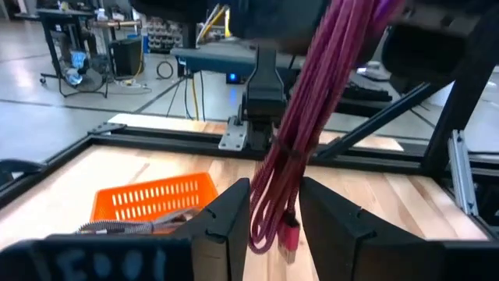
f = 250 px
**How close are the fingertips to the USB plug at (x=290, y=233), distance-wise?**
0.025 metres

